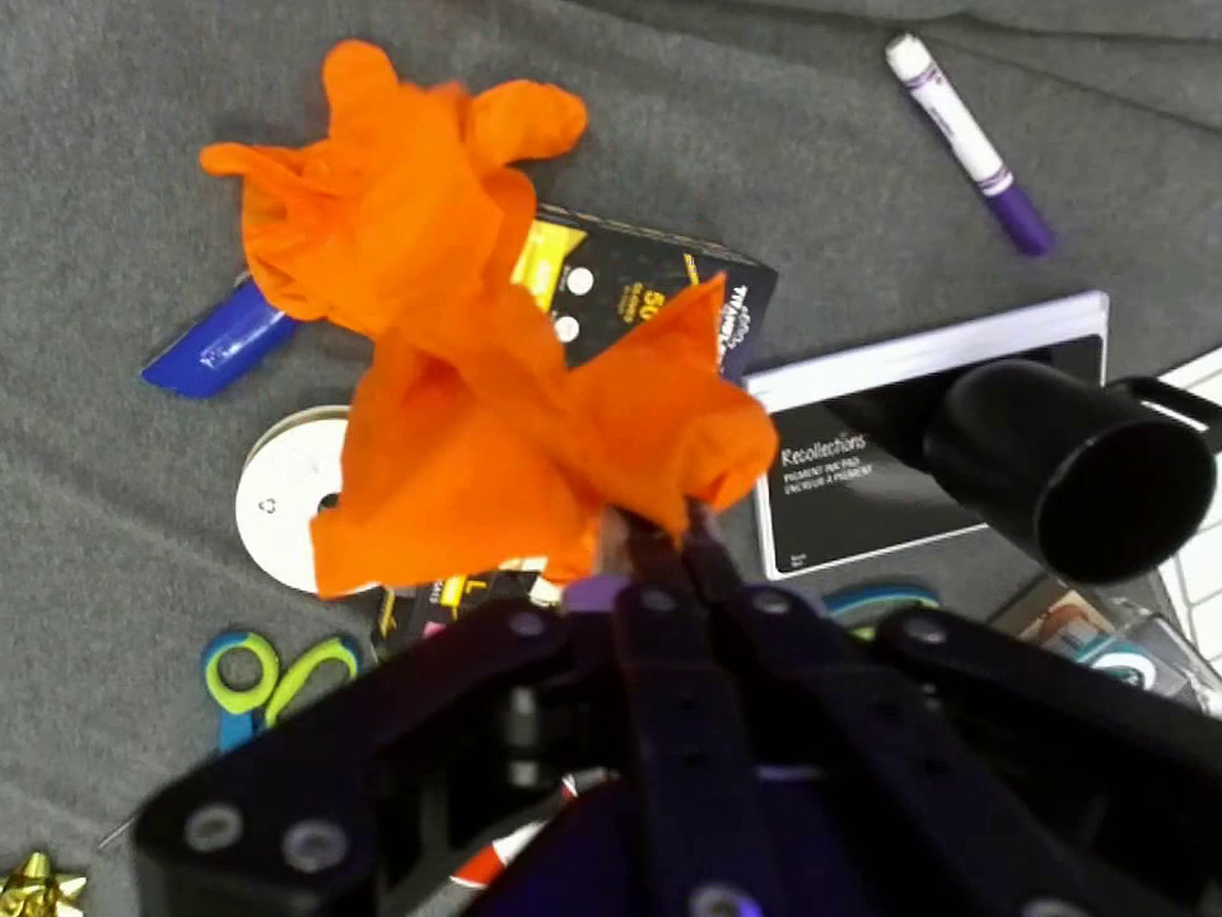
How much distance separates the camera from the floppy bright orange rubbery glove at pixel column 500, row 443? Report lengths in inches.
About 6.4 in.
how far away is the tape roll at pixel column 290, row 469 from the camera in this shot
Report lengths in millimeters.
About 465 mm.
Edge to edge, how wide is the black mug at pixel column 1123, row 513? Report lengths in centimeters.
About 8.7 cm.
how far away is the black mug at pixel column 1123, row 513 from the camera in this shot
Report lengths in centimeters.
About 45.5 cm.
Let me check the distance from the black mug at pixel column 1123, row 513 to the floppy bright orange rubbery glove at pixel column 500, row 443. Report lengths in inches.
About 16.6 in.
